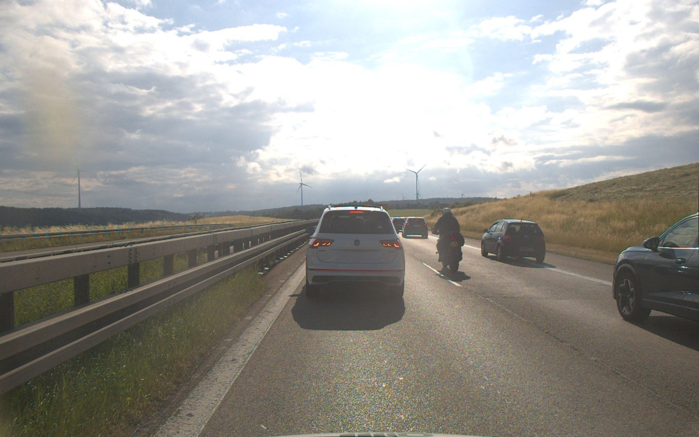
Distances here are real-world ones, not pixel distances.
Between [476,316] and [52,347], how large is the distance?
6264mm

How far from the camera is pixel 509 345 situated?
23.1 ft

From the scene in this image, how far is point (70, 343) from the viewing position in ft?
14.3

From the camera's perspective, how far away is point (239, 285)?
955 centimetres

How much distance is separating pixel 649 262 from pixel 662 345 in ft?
5.20

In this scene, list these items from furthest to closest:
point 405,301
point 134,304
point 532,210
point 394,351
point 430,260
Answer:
1. point 532,210
2. point 430,260
3. point 405,301
4. point 394,351
5. point 134,304

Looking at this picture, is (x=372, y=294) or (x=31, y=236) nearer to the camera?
(x=372, y=294)

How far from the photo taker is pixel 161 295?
6.62 meters

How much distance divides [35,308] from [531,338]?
5.57 metres

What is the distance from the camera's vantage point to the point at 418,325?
27.4 ft

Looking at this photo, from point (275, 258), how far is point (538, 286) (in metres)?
8.74

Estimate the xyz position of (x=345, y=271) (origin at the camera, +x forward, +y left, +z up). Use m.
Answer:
(10.00, 0.17, -0.92)

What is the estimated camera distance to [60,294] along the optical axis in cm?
569

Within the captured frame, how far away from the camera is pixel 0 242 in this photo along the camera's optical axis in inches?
1088

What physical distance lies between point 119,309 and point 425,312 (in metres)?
5.20

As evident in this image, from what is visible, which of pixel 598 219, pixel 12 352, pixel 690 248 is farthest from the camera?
pixel 598 219

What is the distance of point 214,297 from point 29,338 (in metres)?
4.04

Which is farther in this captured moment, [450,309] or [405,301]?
[405,301]

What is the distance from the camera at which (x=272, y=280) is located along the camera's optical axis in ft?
45.2

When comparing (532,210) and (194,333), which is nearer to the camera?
(194,333)

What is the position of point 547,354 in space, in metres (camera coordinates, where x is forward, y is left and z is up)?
(6.50, -2.12, -1.47)

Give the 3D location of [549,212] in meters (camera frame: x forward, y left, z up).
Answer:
(62.09, -20.53, 0.29)

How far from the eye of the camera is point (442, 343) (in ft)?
22.9
